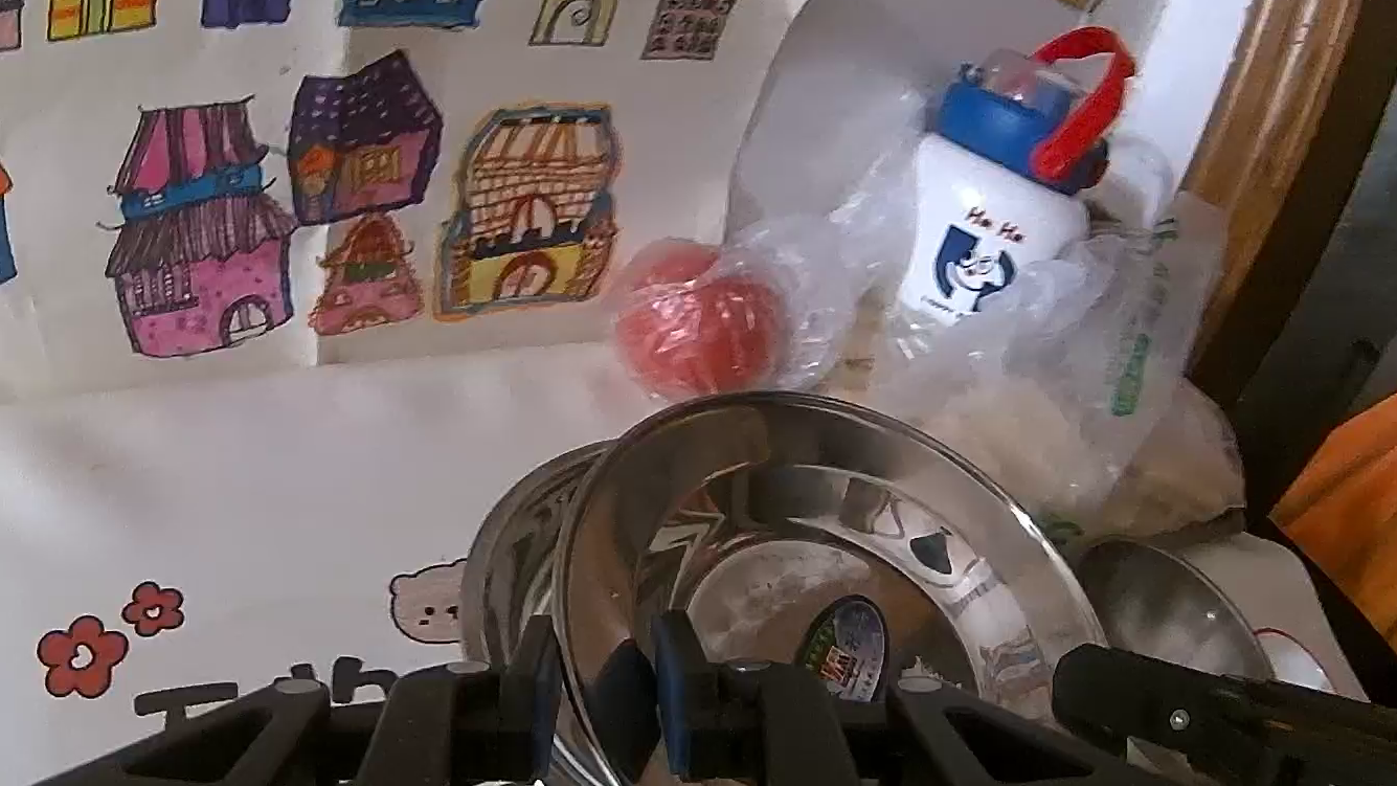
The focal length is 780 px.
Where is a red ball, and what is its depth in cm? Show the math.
Pixel: (691, 336)
Endpoints: (614, 328), (781, 306)
Apparent size = sqrt((781 - 614)^2 + (328 - 306)^2) = 168 px
Real size: about 7.4 cm
Depth = focal length * real size / apparent size = 780 * 7.4 / 168 = 34.4 cm
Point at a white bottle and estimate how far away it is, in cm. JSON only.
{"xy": [987, 218], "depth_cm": 33.8}
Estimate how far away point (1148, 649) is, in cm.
25.8
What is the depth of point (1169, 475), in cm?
32.5
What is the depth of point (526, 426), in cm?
33.6
